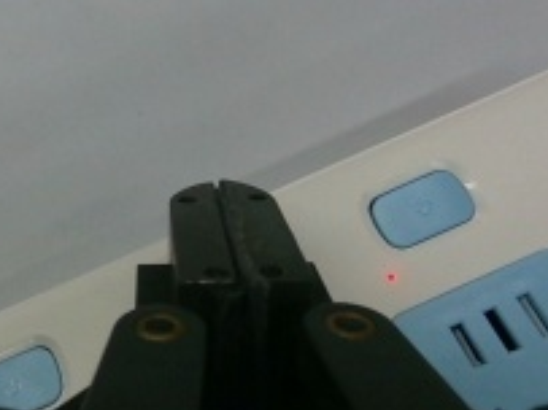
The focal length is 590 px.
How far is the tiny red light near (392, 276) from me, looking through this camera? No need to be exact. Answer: About 11 cm
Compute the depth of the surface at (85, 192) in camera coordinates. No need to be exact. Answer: About 15 cm
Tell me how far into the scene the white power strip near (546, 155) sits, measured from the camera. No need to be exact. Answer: About 12 cm
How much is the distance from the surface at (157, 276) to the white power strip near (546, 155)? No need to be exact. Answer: About 8 cm
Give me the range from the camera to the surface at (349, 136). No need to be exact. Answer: About 16 cm
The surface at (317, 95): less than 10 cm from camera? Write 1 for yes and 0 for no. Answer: 0
